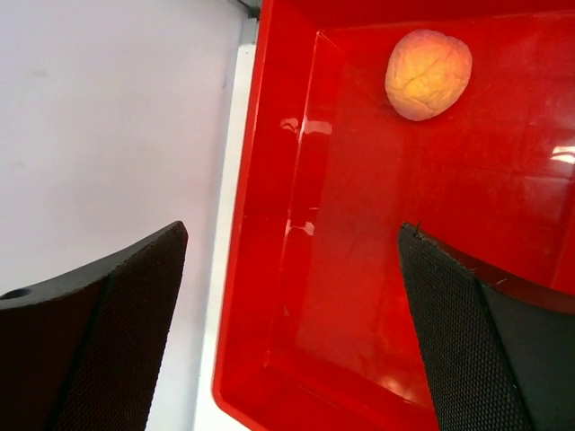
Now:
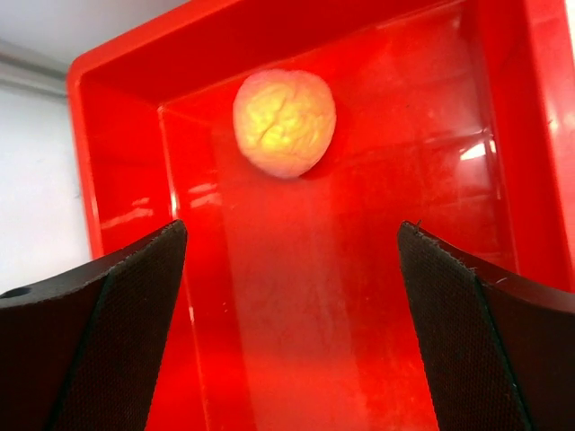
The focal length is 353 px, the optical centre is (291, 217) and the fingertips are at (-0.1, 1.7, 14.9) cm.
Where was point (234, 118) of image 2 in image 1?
[391, 61]
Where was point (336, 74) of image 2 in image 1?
[482, 47]
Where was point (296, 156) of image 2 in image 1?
[426, 105]
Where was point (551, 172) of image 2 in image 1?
out of view
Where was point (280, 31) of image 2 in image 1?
out of view
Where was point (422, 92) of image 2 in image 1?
[548, 82]
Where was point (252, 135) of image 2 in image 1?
[401, 78]
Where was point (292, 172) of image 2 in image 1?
[416, 116]
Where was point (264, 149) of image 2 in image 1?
[405, 92]
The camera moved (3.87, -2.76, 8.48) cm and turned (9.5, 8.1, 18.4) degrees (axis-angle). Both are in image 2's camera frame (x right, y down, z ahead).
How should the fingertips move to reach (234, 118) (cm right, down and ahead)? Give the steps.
In image 1: (391, 61)
Lens distortion: small
Without the rotation = (391, 61) rotated by (-9.5, -8.1, -18.4) degrees = (295, 115)
Parallax in x = 295 - 234 = 61 px
Pixels from centre = 295 - 291 = 4 px
Depth = (focal length · move right - pixels from centre · move ahead) / parallax = (353 · 3.87 - 4 · 8.48) / 61 = (1366.11 - 33.92) / 61 = 1332.19 / 61 = 21.8 cm
Right of the camera = (x - centre x) · depth / focal length = (234 - 291) · 21.8 / 353 = -3.5 cm
Down from the camera = (y - centre y) · depth / focal length = (118 - 217) · 21.8 / 353 = -6.1 cm
From the fingertips = (right, down, depth) - fingertips = (-3.5, -6.1, 21.8) - (-0.1, 1.7, 14.9) = (-3.4, -7.8, 6.9) cm
Between the fingers? no
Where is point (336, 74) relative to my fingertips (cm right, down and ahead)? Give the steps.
In image 1: (482, 47)
Lens distortion: small, but the point shifts too little to triangulate reliably
Depth ≈ 24.6 cm
Right of the camera = (x - centre x) · depth / focal length = (336 - 291) · 24.6 / 353 = 3.1 cm
Down from the camera = (y - centre y) · depth / focal length = (74 - 217) · 24.6 / 353 = -10.0 cm
From the fingertips = (right, down, depth) - fingertips = (3.1, -10.0, 24.6) - (-0.1, 1.7, 14.9) = (3.2, -11.7, 9.7) cm
Between the fingers? no
